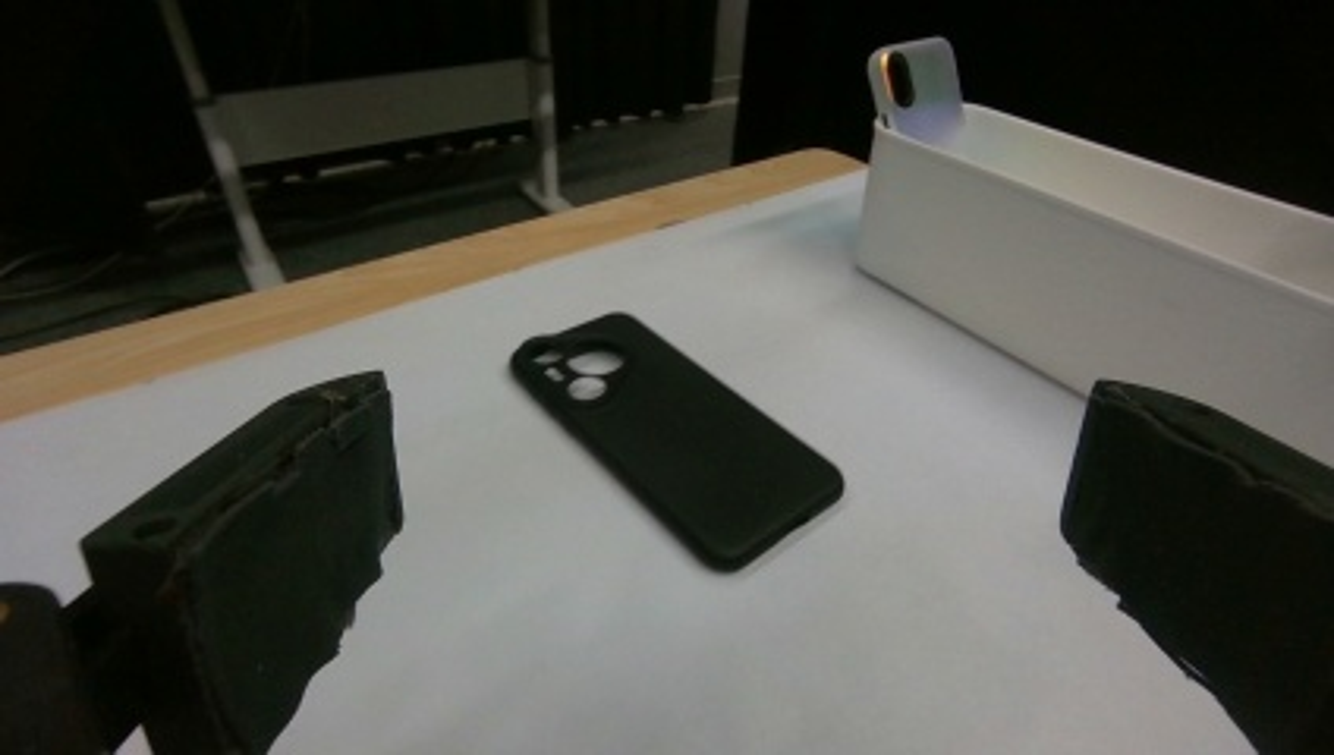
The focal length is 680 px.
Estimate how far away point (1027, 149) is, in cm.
41.6
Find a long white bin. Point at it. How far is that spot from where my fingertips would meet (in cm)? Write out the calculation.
Where the fingertips would meet: pixel (729, 417), depth ~ 11.2 cm
Long white bin: pixel (1102, 268), depth ~ 32.0 cm
Forward = object depth - fingertip depth = 32.0 - 11.2 = 20.8 cm
Right of the fingertips ~ 19.6 cm
Down from the fingertips ~ -5.8 cm
Straight-line distance = sqrt(forward**2 + right**2 + down**2) = sqrt(20.8**2 + 19.6**2 + (-5.8)**2) = 29.2 cm
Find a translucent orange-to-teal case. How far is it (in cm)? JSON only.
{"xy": [917, 83], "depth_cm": 40.0}
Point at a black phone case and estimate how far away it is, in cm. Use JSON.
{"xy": [678, 432], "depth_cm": 30.2}
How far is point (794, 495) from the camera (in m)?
0.278
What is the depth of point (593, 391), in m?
0.323
